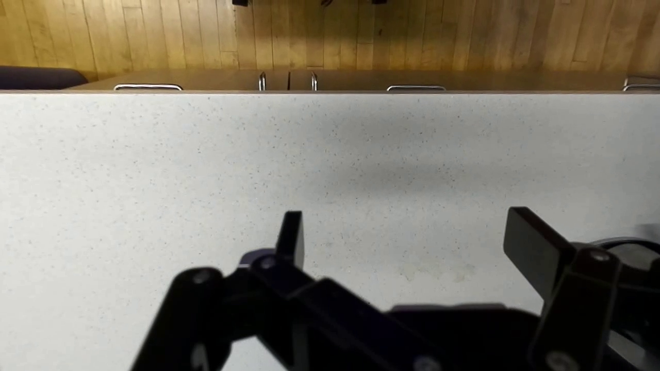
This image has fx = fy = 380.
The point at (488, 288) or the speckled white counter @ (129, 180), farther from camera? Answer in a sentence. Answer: In terms of distance to the camera, between the point at (488, 288) and the speckled white counter @ (129, 180) the larger belongs to the point at (488, 288).
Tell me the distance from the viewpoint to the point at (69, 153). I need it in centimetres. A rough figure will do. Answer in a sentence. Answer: In camera coordinates, the point at (69, 153) has a depth of 50 centimetres.
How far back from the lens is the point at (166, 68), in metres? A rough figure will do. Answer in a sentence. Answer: The camera is separated from the point at (166, 68) by 1.27 metres.
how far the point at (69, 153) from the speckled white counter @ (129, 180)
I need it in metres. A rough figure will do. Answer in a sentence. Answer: As the crow flies, the point at (69, 153) to the speckled white counter @ (129, 180) is 0.08 metres.
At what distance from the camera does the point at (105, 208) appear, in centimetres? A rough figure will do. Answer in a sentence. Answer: The camera sees the point at (105, 208) at a depth of 53 centimetres.
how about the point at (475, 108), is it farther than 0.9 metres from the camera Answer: No
